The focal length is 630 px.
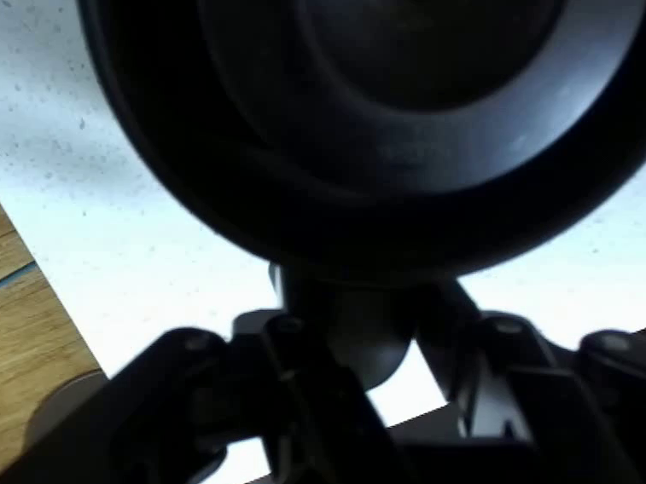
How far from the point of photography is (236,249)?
0.319 metres

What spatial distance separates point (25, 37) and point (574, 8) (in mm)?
239

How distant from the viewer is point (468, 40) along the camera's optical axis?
121 millimetres

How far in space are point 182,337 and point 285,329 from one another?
0.021m

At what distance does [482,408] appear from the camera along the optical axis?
0.123 meters

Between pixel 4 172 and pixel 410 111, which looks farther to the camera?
pixel 4 172

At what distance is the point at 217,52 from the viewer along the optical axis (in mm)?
120

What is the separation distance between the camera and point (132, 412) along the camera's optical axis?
0.097 metres

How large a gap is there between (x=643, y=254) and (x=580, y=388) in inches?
10.87

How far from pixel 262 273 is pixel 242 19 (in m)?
0.217

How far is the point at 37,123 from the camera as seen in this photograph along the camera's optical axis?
11.13 inches

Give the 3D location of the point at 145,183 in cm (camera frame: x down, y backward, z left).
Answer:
(-2.9, -30.1, 8.8)

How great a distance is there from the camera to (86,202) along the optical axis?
0.983 feet

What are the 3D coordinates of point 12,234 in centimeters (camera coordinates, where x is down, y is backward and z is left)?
(-1.4, -118.7, 62.0)

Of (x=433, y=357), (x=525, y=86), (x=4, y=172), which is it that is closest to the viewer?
(x=525, y=86)

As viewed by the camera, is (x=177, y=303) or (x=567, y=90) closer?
(x=567, y=90)

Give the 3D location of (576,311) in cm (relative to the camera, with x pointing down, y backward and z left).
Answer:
(3.7, -35.8, -13.5)

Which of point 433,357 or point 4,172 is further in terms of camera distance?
point 4,172

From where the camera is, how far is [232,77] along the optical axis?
122 millimetres

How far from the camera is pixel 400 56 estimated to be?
0.401 ft

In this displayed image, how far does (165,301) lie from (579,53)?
0.248 metres

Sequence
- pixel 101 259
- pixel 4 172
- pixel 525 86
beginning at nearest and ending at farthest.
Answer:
pixel 525 86, pixel 4 172, pixel 101 259

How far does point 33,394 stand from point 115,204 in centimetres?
119.7
